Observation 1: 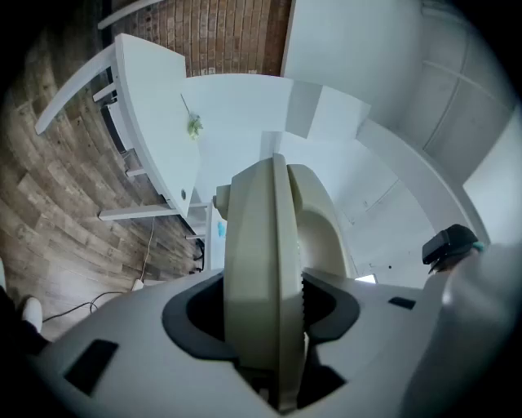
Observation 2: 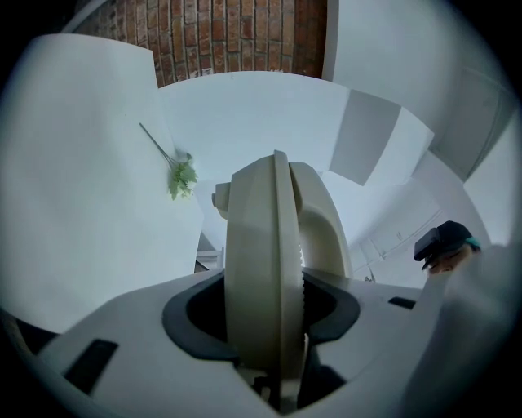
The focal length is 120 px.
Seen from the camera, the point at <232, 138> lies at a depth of four hundred seven millimetres.
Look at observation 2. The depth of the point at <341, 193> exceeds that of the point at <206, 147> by three hundred forty-seven millimetres.
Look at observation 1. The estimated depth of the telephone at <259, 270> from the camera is seventy-seven millimetres.
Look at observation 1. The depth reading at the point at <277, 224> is eighty-nine millimetres.
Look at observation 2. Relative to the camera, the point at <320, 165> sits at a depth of five hundred forty-seven millimetres.
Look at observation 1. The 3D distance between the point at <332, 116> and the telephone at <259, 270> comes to one thousand thirty-two millimetres.
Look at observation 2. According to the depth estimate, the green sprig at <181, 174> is three hundred ninety-six millimetres from the camera.
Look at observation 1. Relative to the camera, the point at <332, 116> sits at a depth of six hundred sixty-one millimetres.
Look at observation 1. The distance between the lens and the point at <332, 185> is one thousand five hundred forty-two millimetres.
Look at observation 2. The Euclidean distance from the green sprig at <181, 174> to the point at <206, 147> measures one hundred forty millimetres.
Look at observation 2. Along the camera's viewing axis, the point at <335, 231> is ninety-nine millimetres out.
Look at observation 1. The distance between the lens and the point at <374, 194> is one thousand four hundred thirty-five millimetres.
